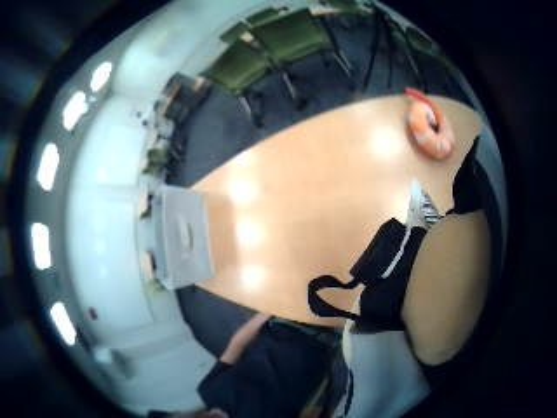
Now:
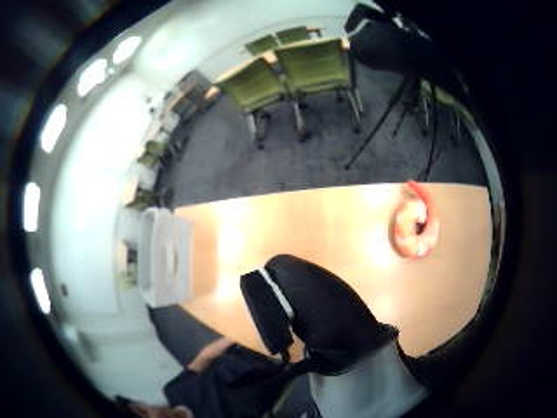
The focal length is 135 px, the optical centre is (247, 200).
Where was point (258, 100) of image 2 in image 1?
[246, 79]
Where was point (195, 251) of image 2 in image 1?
[211, 223]
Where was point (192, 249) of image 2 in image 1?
[207, 222]
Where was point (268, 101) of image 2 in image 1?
[256, 78]
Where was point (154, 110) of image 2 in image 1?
[146, 122]
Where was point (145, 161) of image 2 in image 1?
[150, 171]
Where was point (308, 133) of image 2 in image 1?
[304, 100]
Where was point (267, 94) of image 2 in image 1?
[253, 72]
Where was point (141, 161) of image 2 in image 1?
[147, 172]
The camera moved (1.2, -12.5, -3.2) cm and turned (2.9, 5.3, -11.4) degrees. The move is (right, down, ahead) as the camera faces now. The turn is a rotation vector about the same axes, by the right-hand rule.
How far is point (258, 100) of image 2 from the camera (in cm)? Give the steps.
In image 1: (246, 79)
Lens distortion: too large to triangulate
Depth by eye ≈ 98.9 cm
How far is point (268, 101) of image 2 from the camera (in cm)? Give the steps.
In image 1: (256, 78)
Lens distortion: too large to triangulate
Depth by eye ≈ 100.5 cm
